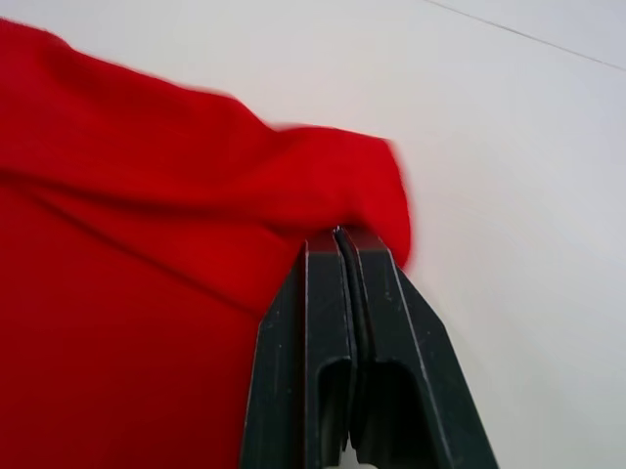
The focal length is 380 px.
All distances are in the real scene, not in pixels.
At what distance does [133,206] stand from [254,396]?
68 millimetres

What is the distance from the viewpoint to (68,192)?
0.101m

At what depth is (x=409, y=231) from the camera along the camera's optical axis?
10.3cm

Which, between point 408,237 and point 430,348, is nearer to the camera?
point 430,348

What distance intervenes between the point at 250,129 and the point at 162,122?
0.092ft

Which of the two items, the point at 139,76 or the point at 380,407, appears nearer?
the point at 380,407

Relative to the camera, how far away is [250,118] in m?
0.119

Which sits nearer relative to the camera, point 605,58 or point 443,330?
point 443,330

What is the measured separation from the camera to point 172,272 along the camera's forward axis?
0.093m

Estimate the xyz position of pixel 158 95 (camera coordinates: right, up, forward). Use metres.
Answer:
(-0.050, 0.044, 0.123)

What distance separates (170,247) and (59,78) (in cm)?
7.8

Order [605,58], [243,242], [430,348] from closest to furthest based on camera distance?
[430,348] → [243,242] → [605,58]

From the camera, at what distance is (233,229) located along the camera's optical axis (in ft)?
0.323

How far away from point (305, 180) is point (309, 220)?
0.039ft

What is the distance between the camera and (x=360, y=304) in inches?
2.46

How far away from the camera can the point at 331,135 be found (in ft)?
0.369

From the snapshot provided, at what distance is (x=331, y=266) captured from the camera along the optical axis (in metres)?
0.069

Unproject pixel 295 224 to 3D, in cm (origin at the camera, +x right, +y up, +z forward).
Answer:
(-0.4, 0.2, 9.5)

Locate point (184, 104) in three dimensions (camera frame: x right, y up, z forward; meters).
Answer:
(-0.041, 0.041, 0.122)

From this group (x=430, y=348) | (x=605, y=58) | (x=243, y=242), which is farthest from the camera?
(x=605, y=58)

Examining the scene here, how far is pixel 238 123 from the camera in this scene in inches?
4.62

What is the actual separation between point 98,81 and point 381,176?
9.7cm
